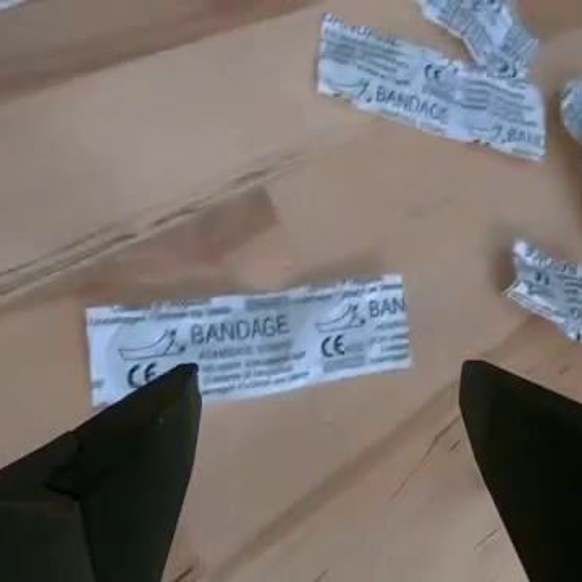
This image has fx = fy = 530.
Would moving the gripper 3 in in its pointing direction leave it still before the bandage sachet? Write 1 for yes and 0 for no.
0
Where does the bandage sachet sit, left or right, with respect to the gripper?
left
